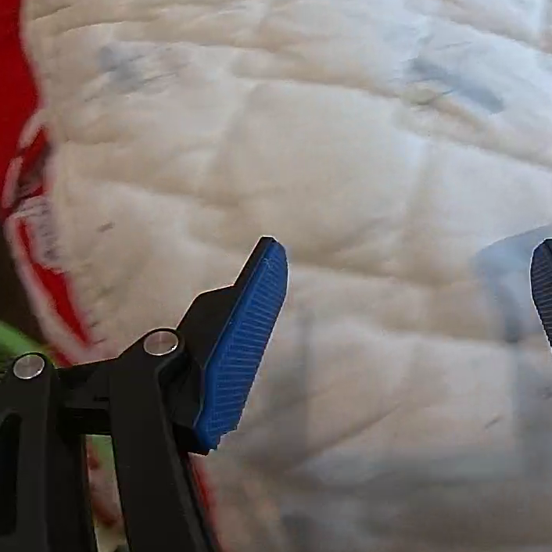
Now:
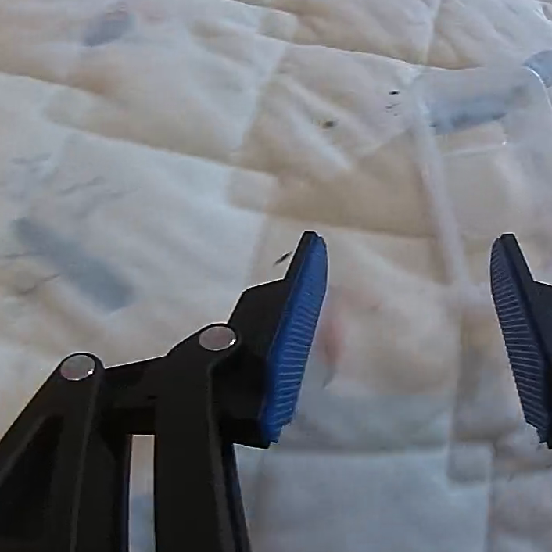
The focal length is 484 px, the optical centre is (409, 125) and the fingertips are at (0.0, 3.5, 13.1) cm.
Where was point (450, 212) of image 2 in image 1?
out of view
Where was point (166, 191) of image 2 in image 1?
[506, 55]
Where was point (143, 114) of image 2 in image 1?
[478, 12]
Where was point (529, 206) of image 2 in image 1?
out of view
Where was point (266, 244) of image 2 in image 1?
out of view
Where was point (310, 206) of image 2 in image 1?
out of view
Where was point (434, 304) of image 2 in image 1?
out of view
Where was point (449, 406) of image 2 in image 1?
out of view
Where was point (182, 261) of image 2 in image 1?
[529, 92]
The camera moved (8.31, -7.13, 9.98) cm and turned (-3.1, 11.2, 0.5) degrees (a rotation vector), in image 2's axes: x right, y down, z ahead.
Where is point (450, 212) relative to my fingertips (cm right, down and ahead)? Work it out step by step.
Match in image 1: out of view, so can't triangulate
Depth by eye ≈ 18.4 cm
Right of the camera = (x - centre x) × depth / focal length = (450 - 409) × 18.4 / 484 = 1.6 cm
Down from the camera = (y - centre y) × depth / focal length = (212 - 125) × 18.4 / 484 = 3.3 cm
Offset = (right, down, depth) - fingertips = (1.6, 3.3, 18.4) - (0.0, 3.5, 13.1) = (1.6, -0.2, 5.3) cm
Between the fingers? no
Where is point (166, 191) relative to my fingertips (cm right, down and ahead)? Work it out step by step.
Match in image 1: (506, 55)
Lens distortion: too large to triangulate
Depth by eye ≈ 14.6 cm
Right of the camera ≈ -8.1 cm
Down from the camera ≈ 2.2 cm
Offset = (right, down, depth) - fingertips = (-8.1, 2.2, 14.6) - (0.0, 3.5, 13.1) = (-8.1, -1.3, 1.5) cm
Between the fingers? no
